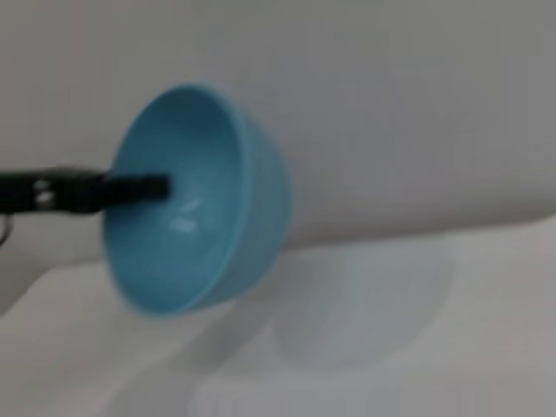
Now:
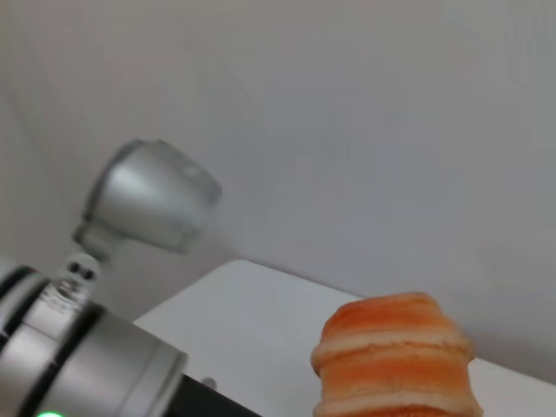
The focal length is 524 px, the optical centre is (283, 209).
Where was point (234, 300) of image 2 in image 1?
[59, 293]
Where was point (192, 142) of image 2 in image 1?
out of view
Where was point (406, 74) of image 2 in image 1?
[99, 38]
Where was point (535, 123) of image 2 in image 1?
[196, 48]
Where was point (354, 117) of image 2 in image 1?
[81, 88]
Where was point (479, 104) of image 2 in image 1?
[157, 45]
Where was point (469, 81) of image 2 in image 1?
[142, 29]
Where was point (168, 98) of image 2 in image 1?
out of view
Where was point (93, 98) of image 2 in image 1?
out of view
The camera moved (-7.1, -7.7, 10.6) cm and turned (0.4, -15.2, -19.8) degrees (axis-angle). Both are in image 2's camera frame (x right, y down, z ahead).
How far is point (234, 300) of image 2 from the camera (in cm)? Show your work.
Match in image 1: (59, 293)
Lens distortion: small
Corrected for the turn = (59, 293) rotated by (-0.4, 15.2, 19.8) degrees = (193, 238)
Disparity in y = 238 - 300 = -62 px
Pixels from centre = 238 - 209 = 29 px
Depth = (focal length × move down - pixels from centre × move ahead) / disparity = (524 × (-7.7) - 29 × 10.6) / (-62) = (-4034.8 - 307.4) / (-62) = -4342.2 / (-62) = 70.0 cm
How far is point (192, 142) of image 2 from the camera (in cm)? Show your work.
Match in image 1: out of view, so can't triangulate
Depth ≈ 72.6 cm
